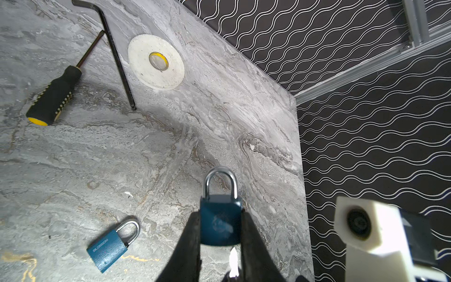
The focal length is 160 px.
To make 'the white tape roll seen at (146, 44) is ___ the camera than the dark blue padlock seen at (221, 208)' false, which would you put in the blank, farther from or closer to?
closer to
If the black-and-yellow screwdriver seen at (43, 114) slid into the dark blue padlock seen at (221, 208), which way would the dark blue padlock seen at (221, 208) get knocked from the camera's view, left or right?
right
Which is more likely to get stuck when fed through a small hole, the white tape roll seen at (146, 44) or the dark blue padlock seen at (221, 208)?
the white tape roll
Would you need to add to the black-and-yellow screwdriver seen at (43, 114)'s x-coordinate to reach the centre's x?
yes
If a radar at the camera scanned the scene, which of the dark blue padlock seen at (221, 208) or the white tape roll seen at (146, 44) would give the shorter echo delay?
the dark blue padlock
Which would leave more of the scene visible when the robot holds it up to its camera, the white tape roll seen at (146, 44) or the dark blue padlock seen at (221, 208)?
the dark blue padlock
